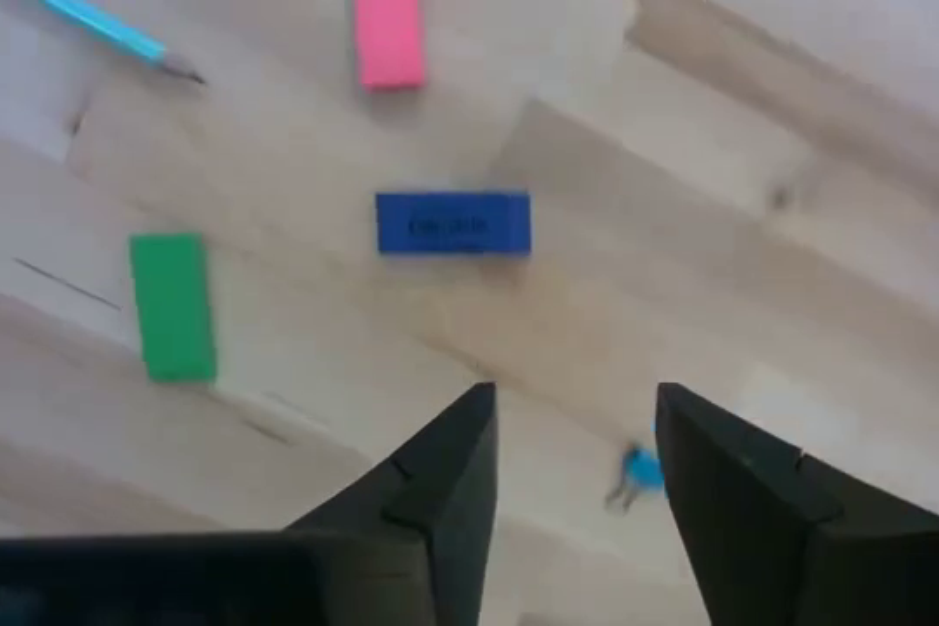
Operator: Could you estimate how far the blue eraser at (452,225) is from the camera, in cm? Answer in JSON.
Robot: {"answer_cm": 18.7}
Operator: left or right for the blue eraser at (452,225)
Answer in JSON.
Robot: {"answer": "left"}
